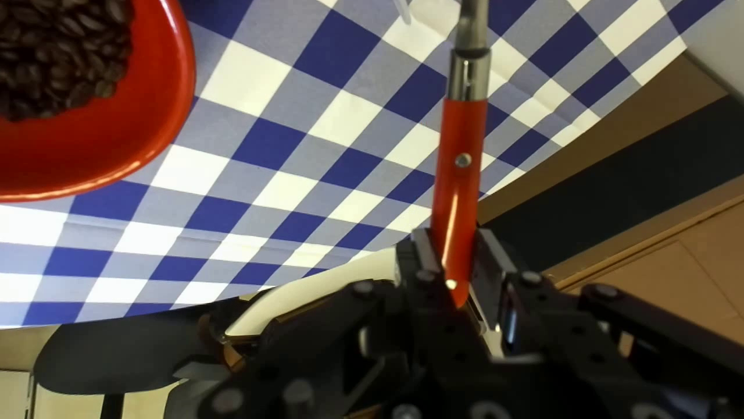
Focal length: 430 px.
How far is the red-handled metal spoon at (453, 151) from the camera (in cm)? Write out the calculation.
Real size ≈ 1.5 cm
Edges: (438, 150), (482, 154)
Apparent size = √((482 - 438)² + (154 - 150)²) = 44 px
Depth = focal length × real size / apparent size = 430 × 1.5 / 44 = 14.7 cm
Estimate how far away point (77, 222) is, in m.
0.314
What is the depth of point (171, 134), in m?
0.207
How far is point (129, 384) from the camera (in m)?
1.237
